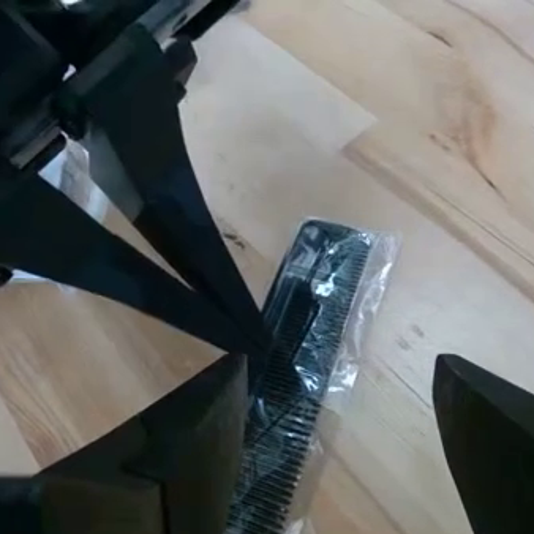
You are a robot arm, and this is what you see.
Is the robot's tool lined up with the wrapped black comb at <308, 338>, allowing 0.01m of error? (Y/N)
N
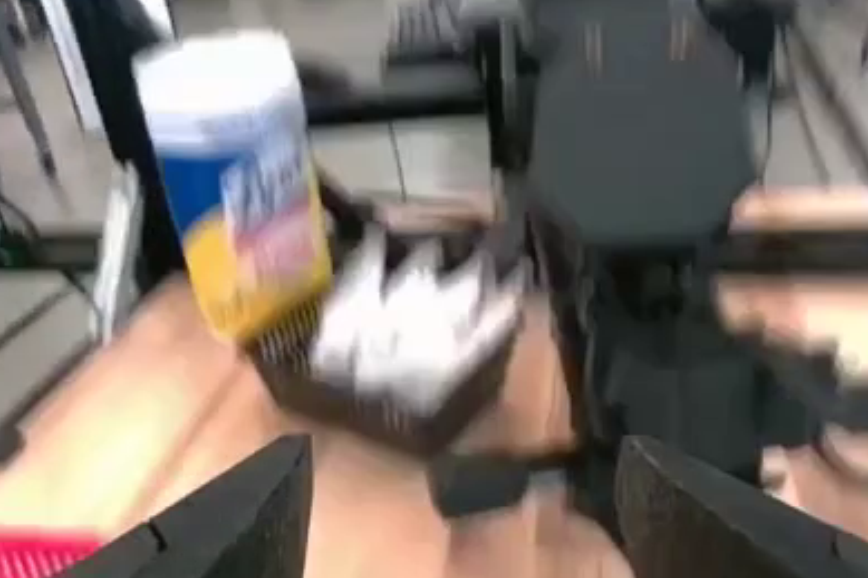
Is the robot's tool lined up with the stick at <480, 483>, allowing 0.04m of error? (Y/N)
N
